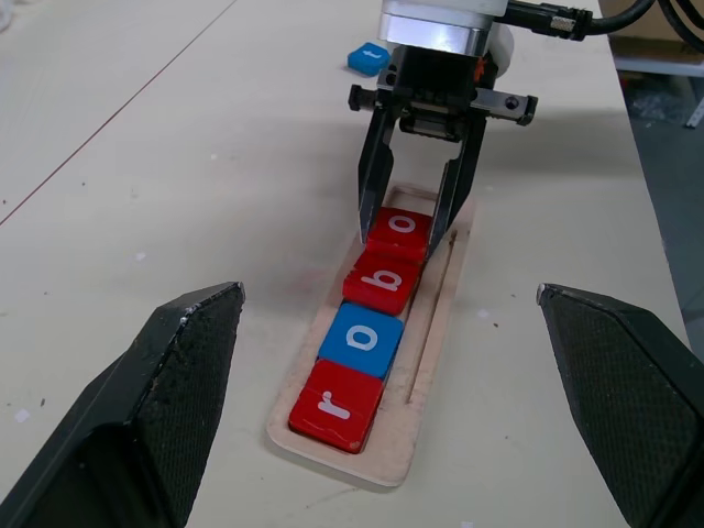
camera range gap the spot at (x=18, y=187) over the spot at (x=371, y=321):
6.8 cm.
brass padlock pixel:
Not in view.
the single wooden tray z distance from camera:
19.7 cm.
